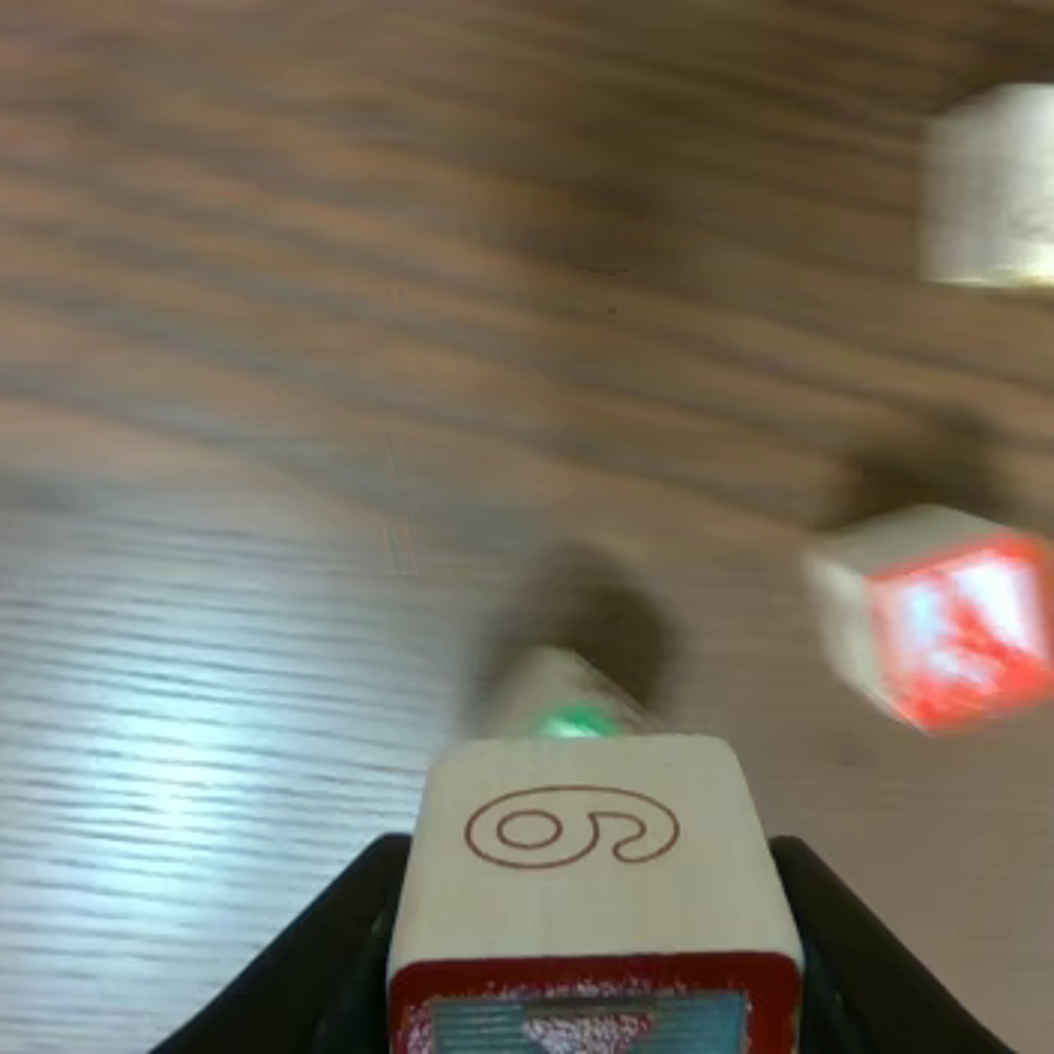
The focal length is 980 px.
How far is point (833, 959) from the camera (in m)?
0.069
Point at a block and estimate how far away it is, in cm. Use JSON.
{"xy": [597, 944], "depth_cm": 6.9}
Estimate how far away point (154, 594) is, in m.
0.184
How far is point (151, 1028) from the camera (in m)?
0.201
